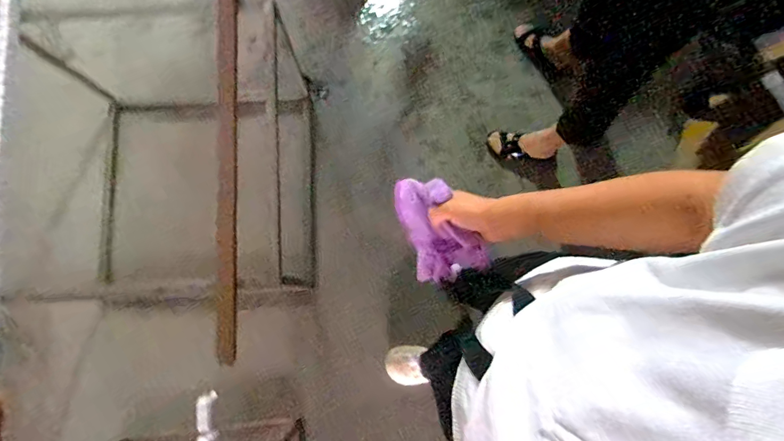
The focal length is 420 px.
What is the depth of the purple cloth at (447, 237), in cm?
59.4
